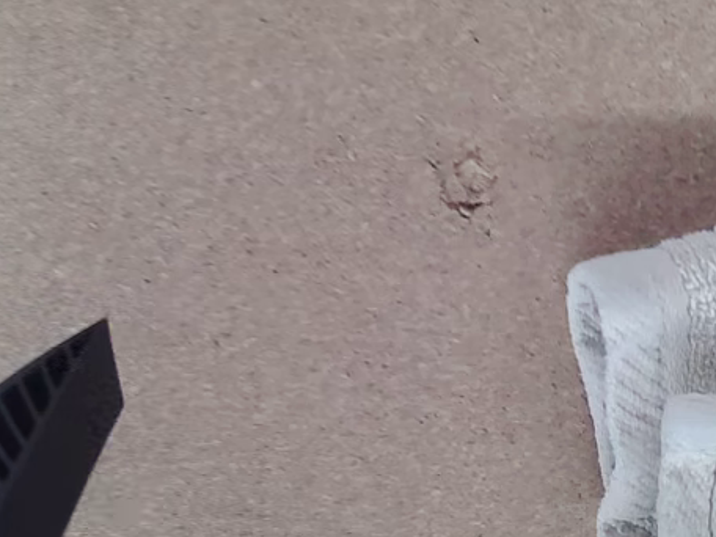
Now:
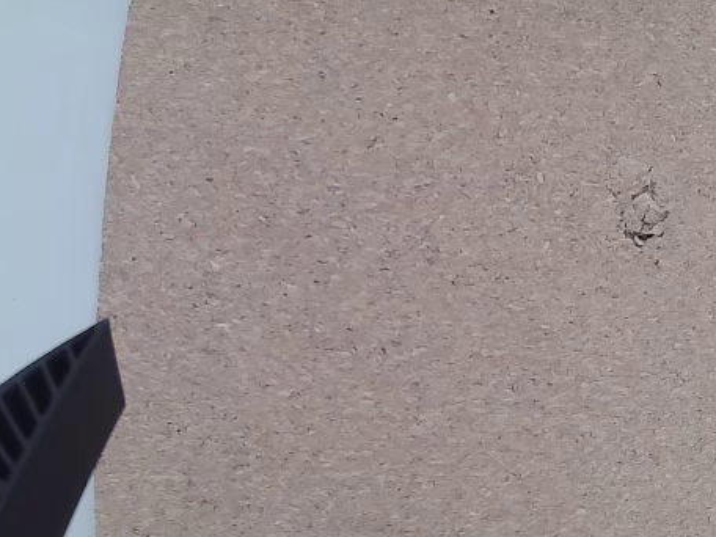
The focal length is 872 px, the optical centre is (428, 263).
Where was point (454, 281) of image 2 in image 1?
[275, 270]
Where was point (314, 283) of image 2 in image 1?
[146, 283]
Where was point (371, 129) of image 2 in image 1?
[181, 126]
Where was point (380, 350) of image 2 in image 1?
[213, 343]
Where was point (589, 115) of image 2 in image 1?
[401, 84]
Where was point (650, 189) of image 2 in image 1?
[475, 155]
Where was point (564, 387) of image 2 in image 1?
[401, 368]
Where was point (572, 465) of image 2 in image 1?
[419, 444]
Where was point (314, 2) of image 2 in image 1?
[119, 7]
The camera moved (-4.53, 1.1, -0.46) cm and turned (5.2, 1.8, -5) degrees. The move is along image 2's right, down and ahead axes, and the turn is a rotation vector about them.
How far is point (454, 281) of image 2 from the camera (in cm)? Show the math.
Match in image 1: (275, 270)
Lens distortion: small
With the camera's turn undone = (275, 270) rotated by (-5.2, -1.8, 5) degrees = (242, 335)
Disparity in x = 242 − 454 = -212 px
Pixels from centre = 242 − 428 = -186 px
Depth = (focal length × move right − pixels from centre × move ahead) / disparity = (872 × (-4.53) − (-186) × (-0.46)) / (-212) = (-3950.16 − 85.56) / (-212) = -4035.72 / (-212) = 19.0 cm
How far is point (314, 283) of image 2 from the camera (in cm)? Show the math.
Match in image 1: (146, 283)
Lens distortion: too large to triangulate
Depth by eye ≈ 18.5 cm
